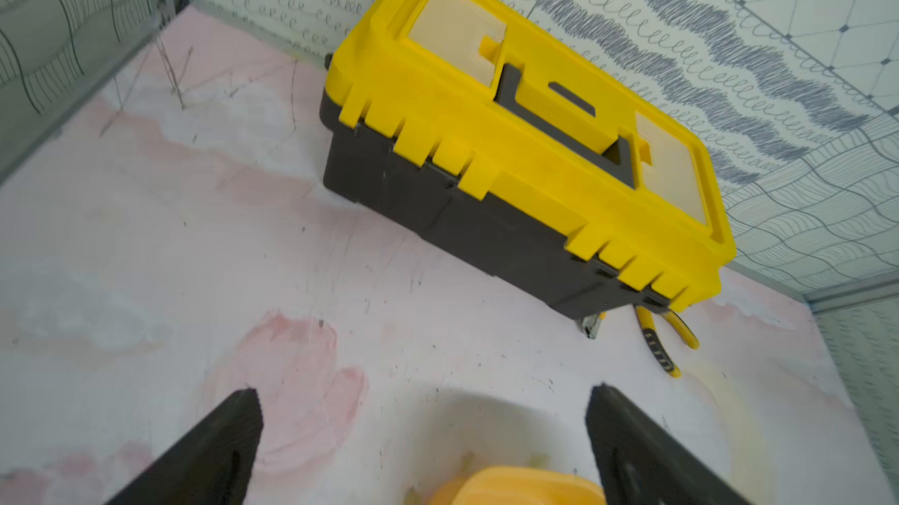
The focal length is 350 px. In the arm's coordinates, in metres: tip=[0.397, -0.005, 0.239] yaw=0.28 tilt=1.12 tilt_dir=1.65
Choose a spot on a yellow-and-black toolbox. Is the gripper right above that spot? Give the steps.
Yellow-and-black toolbox: at (524, 149)
Where the gripper would land: (315, 449)
Gap right in the image ~ 0.089 m
Gap up in the image ~ 0.158 m
Image right, in the arm's axes = (cos(yaw), sin(yaw)) = (cos(0.28), sin(0.28)) = (0.961, 0.276)
Image up, in the arm's axes = (-sin(yaw), cos(yaw)) = (-0.276, 0.961)
Move = gap right * image right + gap up * image up = 0.089 * (0.961, 0.276) + 0.158 * (-0.276, 0.961) = (0.042, 0.176) m
New position = tip + move = (0.397, -0.005) + (0.042, 0.176) = (0.439, 0.171) m
Distance to move = sqrt(0.042**2 + 0.176**2) = 0.181 m
Lined up (within 0.02 m)? 0.181 >= 0.02, so no
